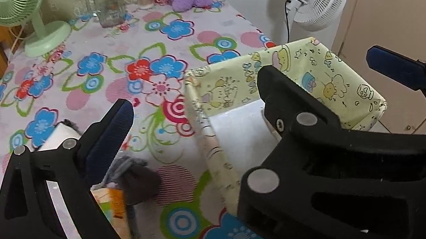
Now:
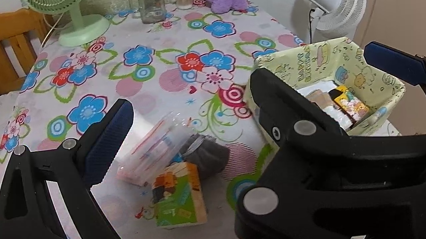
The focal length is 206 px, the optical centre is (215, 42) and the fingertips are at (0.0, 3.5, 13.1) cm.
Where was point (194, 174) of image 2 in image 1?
[117, 201]
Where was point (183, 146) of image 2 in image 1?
[111, 169]
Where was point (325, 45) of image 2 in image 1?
[282, 50]
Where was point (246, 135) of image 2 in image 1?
[186, 157]
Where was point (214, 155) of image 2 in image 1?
[142, 181]
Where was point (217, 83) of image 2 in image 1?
[162, 94]
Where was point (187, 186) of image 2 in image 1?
[109, 213]
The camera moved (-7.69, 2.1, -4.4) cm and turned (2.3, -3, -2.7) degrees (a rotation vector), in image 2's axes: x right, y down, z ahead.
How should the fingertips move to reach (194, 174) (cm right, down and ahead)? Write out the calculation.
Same point in image 1: (117, 201)
Lens distortion: too large to triangulate
Depth ≈ 18.8 cm
Right of the camera ≈ -2.3 cm
Down from the camera ≈ 14.2 cm
From the fingertips = (right, down, depth) - fingertips = (-2.3, 14.2, 18.8) - (0.0, 3.5, 13.1) = (-2.3, 10.7, 5.7) cm
Would the fingertips close on that exact spot? no
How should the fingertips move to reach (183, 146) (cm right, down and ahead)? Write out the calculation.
Same point in image 1: (111, 169)
Lens distortion: too large to triangulate
Depth ≈ 22.1 cm
Right of the camera ≈ -3.7 cm
Down from the camera ≈ 12.3 cm
From the fingertips = (right, down, depth) - fingertips = (-3.7, 12.3, 22.1) - (0.0, 3.5, 13.1) = (-3.7, 8.8, 9.0) cm
Would the fingertips close on that exact spot? no
